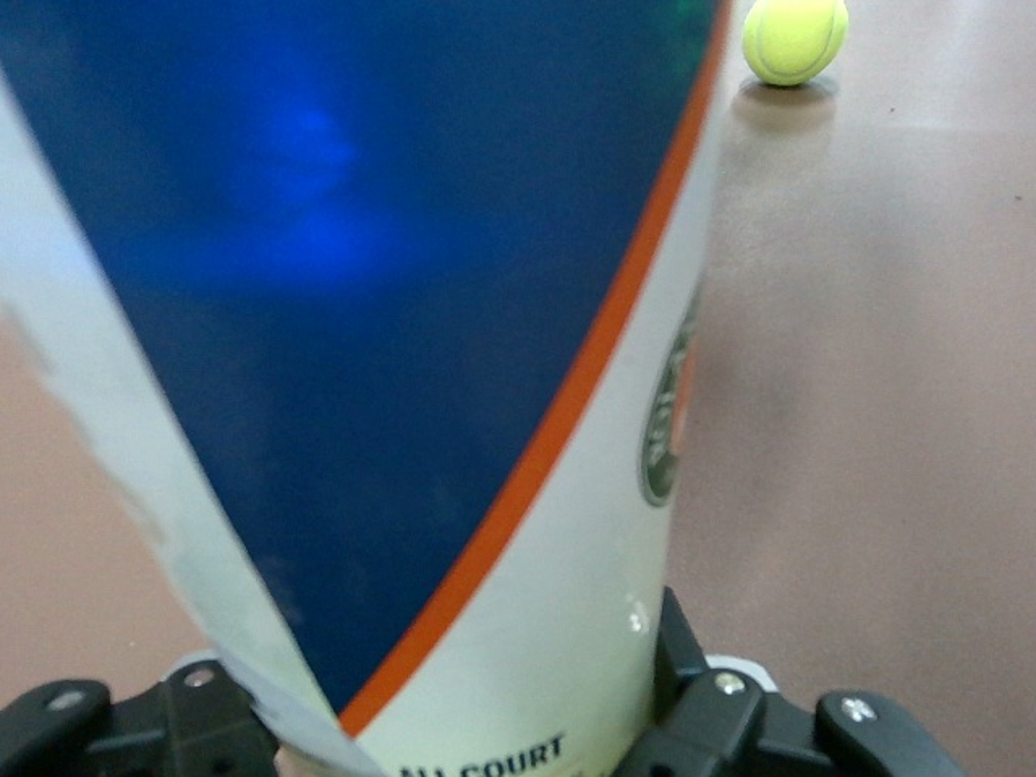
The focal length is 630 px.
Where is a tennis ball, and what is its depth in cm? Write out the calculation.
Position in the image: (795, 38)
Endpoints: (742, 43), (844, 43)
Size in pixels = 844 − 742 = 102 px
True size ≈ 6.7 cm
Depth = focal length × true size / size in pixels = 630 × 6.7 / 102 = 41.4 cm
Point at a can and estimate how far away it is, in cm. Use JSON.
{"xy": [421, 324], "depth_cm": 5.7}
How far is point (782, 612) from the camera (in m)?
0.173
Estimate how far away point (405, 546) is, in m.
0.067
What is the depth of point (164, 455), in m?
0.062
